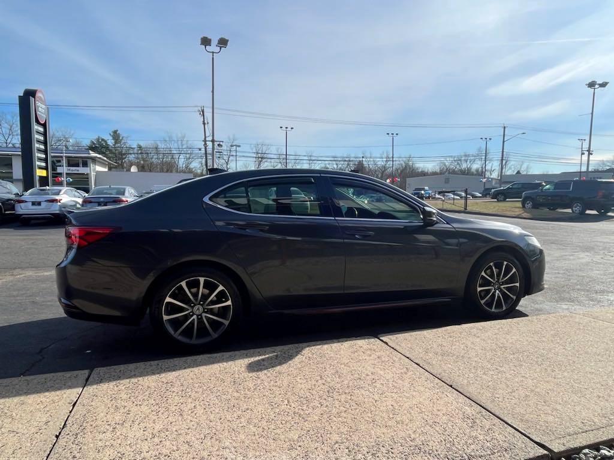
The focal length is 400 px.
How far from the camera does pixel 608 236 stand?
12289 millimetres

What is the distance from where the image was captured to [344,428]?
2.34 metres

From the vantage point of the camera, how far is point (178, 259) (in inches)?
132

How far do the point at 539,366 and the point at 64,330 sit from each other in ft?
14.7

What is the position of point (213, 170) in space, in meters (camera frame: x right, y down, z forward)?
(-0.99, -0.63, 4.21)

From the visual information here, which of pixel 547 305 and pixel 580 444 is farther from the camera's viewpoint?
pixel 547 305

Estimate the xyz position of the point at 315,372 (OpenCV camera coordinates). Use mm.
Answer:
(61, 1078, 3012)

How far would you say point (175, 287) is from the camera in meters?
3.40

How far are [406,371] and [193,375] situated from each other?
160cm

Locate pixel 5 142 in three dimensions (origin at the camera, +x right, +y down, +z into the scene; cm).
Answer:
(-5010, -1451, 6612)

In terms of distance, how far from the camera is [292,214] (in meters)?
3.76

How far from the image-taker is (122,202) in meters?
13.5

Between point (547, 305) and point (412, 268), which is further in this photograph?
point (547, 305)

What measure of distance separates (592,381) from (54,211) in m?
15.9

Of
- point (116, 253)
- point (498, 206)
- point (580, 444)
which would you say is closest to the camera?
point (580, 444)

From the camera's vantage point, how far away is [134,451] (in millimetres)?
2131

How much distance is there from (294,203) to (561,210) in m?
26.5

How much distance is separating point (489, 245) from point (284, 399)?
113 inches

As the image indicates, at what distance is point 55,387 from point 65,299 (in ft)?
2.71

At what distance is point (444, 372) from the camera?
9.96ft

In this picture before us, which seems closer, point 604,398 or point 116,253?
point 604,398

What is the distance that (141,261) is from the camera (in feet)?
10.8

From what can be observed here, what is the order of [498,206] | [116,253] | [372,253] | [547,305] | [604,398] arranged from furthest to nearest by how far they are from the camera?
1. [498,206]
2. [547,305]
3. [372,253]
4. [116,253]
5. [604,398]
